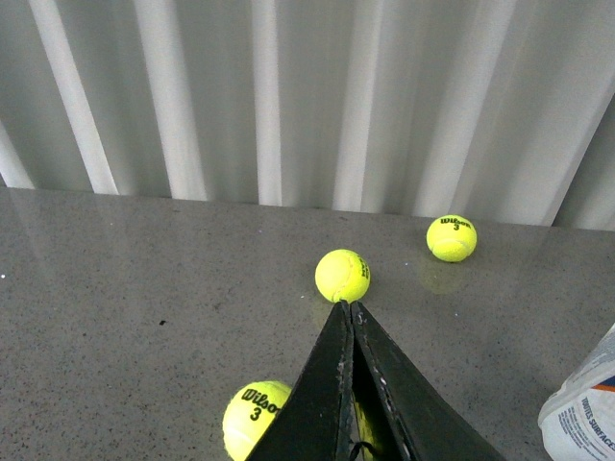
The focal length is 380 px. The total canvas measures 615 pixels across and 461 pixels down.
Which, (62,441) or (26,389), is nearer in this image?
(62,441)

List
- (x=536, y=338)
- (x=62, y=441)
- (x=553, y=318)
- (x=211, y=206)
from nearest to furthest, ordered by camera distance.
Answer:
(x=62, y=441) < (x=536, y=338) < (x=553, y=318) < (x=211, y=206)

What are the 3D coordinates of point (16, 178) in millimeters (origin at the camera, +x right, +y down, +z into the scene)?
(-515, -103, 674)

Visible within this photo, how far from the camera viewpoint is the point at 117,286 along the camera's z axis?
485 millimetres

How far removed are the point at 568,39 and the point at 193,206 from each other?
60.7 cm

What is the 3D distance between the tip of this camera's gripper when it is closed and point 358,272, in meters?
0.35

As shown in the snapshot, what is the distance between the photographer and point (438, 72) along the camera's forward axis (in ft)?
1.82

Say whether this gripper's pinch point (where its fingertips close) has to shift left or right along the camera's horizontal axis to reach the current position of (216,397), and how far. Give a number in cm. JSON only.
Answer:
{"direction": "left", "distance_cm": 9.5}

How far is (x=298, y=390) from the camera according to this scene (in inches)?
2.68

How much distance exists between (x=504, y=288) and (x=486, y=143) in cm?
23.2

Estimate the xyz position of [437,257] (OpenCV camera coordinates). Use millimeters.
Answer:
(193, 32, 564)

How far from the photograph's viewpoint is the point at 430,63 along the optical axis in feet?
1.80

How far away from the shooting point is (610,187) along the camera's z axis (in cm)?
63.0

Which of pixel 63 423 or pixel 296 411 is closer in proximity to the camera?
pixel 296 411

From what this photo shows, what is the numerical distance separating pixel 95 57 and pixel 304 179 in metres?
0.36

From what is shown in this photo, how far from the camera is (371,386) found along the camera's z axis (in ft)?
0.24

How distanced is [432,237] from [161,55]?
1.520 feet

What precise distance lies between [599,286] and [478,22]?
40.7 centimetres

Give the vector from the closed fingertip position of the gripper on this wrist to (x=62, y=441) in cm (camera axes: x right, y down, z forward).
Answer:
(-21.8, 15.4, 22.3)

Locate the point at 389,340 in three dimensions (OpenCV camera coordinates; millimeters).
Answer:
(18, 22, 82)

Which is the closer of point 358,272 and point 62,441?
point 62,441

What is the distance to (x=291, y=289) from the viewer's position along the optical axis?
1.632 feet

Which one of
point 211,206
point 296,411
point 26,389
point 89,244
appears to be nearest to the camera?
point 296,411

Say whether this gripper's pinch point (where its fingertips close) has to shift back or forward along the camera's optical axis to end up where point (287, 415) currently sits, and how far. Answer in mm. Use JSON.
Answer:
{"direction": "back", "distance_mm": 39}

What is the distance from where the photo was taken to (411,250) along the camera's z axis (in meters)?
0.59

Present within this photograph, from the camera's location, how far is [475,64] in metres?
0.53

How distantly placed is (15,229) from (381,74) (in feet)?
1.93
